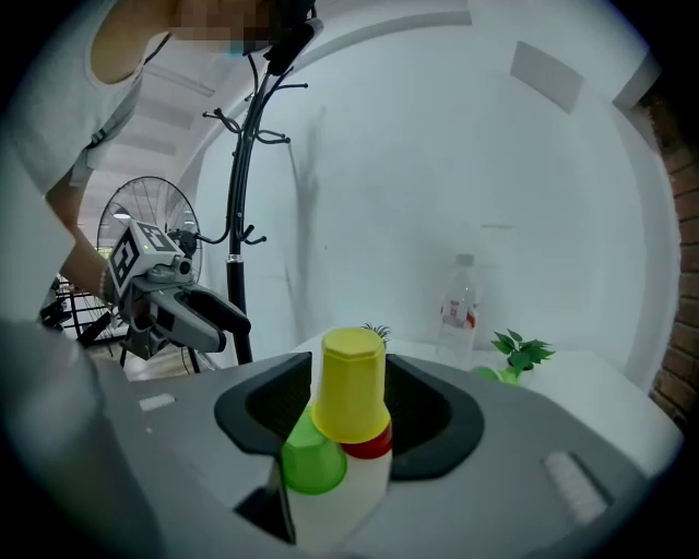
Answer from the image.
Does the surface at 460,391 lie farther from the camera than the surface at 344,271? Write 1 for yes and 0 for no.
0

Does the surface at 427,195 lie farther from the camera than the surface at 371,209? Write 1 for yes and 0 for no.
0

Does the surface at 450,249 lie farther from the camera than the surface at 286,137? Write 1 for yes and 0 for no.
0

How far back from the lens is the surface at 390,157? Give it in cm. No need to be exact. Tell me briefly.
Depth: 41cm.

Please estimate how far the surface at 460,391 lies from the surface at 390,157. Give it in cm. No need to be exact. Tell me briefly.
roughly 53cm

